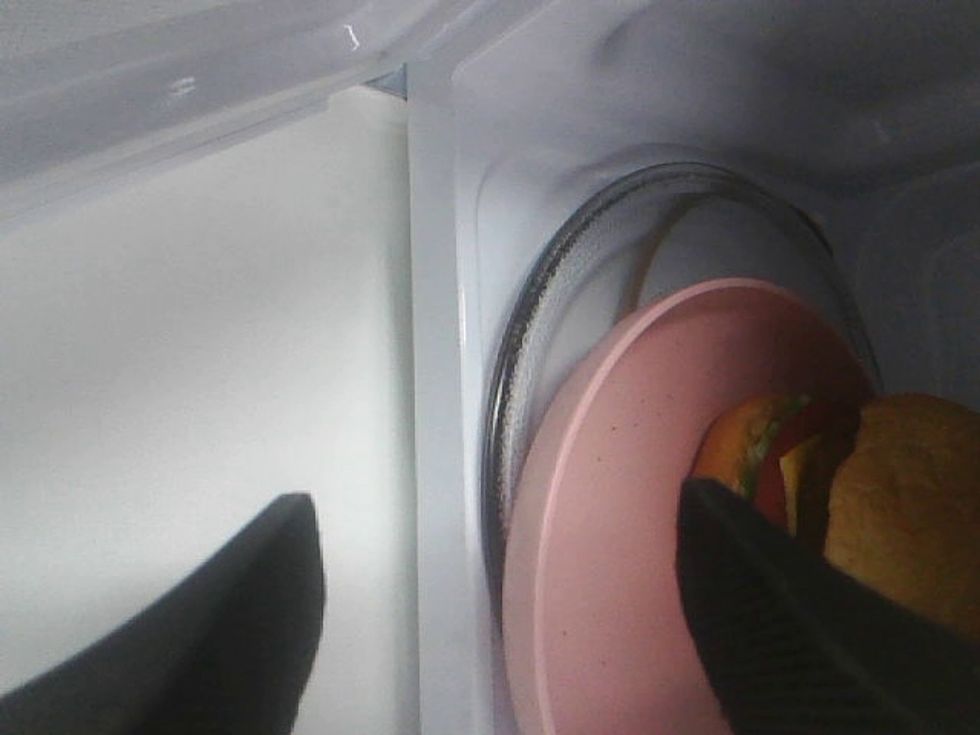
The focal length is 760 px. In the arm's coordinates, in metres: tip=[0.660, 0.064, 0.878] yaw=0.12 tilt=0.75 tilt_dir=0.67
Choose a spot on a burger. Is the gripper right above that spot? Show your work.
Burger: pixel (904, 506)
Going straight down, the gripper lands at: (191, 446)
Error right in the image ≈ 0.152 m
Error up in the image ≈ -0.014 m
Image right, in the arm's axes = (cos(yaw), sin(yaw)) = (cos(0.12), sin(0.12)) = (0.993, 0.120)
Image up, in the arm's axes = (-sin(yaw), cos(yaw)) = (-0.120, 0.993)
Move = error right × image right + error up × image up = 0.152 × (0.993, 0.120) + (-0.014) × (-0.120, 0.993) = (0.153, 0.004) m
Target = tip + move = (0.660, 0.064) + (0.153, 0.004) = (0.813, 0.068) m
Distance to move = √(0.153² + 0.004²) = 0.153 m
Lined up (within 0.02 m)? 0.153 ≥ 0.02, so no
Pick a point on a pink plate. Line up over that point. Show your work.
Pink plate: pixel (611, 521)
Going straight down, the gripper lands at: (191, 446)
Error right in the image ≈ 0.118 m
Error up in the image ≈ -0.028 m
Image right, in the arm's axes = (cos(yaw), sin(yaw)) = (cos(0.12), sin(0.12)) = (0.993, 0.120)
Image up, in the arm's axes = (-sin(yaw), cos(yaw)) = (-0.120, 0.993)
Move = error right × image right + error up × image up = 0.118 × (0.993, 0.120) + (-0.028) × (-0.120, 0.993) = (0.121, -0.014) m
Target = tip + move = (0.660, 0.064) + (0.121, -0.014) = (0.781, 0.050) m
Distance to move = √(0.121² + (-0.014)²) = 0.122 m
Lined up already (within 0.02 m)? 0.122 ≥ 0.02, so no
